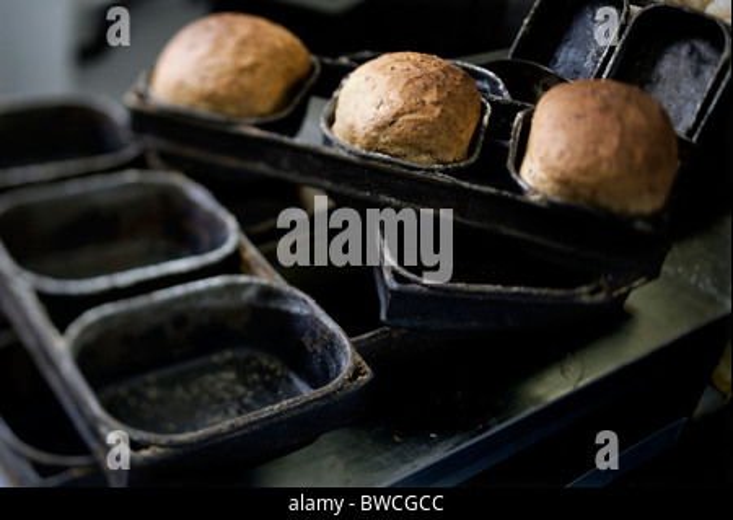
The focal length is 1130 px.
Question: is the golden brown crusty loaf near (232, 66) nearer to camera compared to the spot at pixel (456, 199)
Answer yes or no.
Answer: No

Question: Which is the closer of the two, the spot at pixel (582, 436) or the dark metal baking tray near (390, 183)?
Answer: The dark metal baking tray near (390, 183), by the look of it.

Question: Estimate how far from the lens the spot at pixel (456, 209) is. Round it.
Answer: Somewhere near 71 centimeters.

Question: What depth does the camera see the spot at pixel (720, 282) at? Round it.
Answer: The camera is 91 centimeters from the spot at pixel (720, 282).

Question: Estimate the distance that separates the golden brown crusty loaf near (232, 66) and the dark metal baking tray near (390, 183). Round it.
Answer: 17 centimeters

